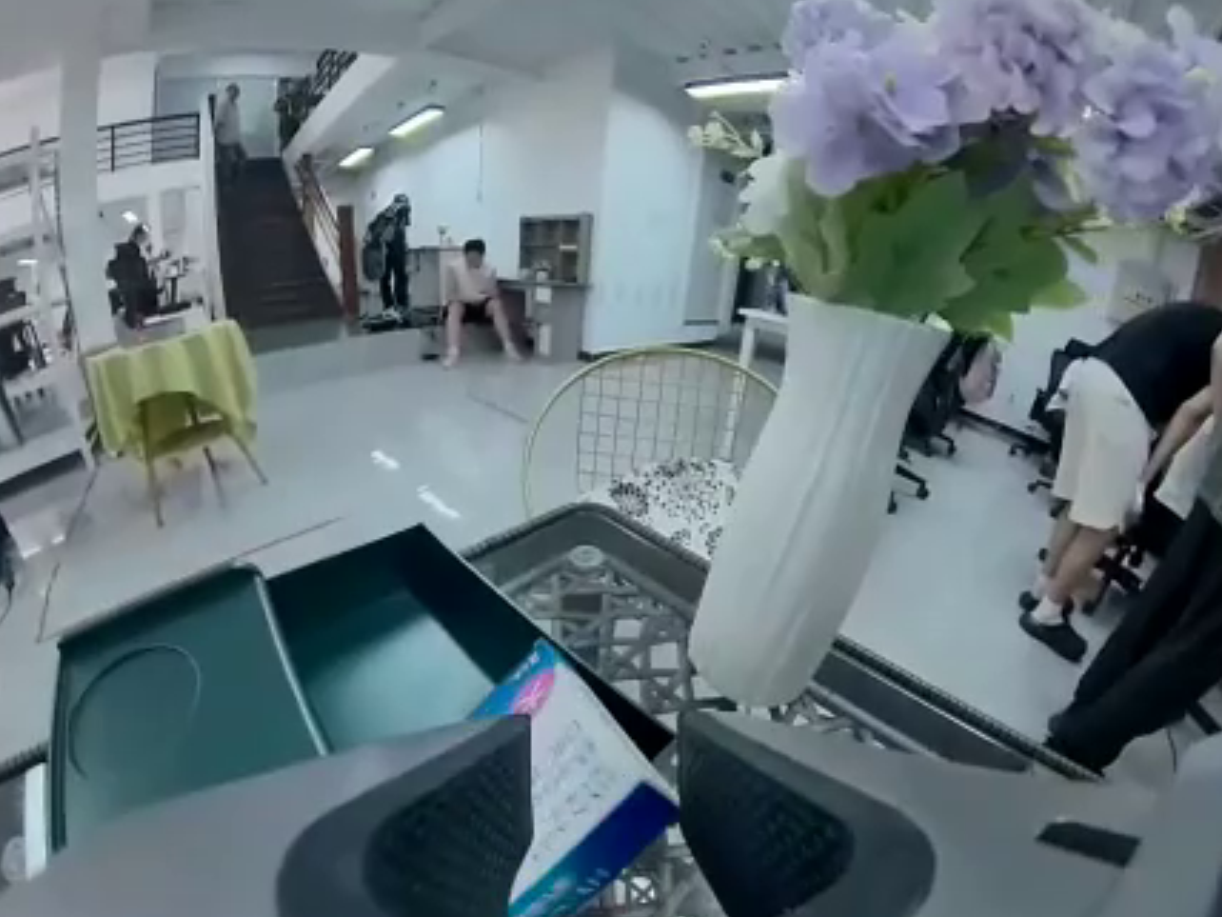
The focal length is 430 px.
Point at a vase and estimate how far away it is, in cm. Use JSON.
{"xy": [809, 487], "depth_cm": 18.5}
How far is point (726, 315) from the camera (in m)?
5.006
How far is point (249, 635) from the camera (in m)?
0.186
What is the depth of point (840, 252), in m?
0.134
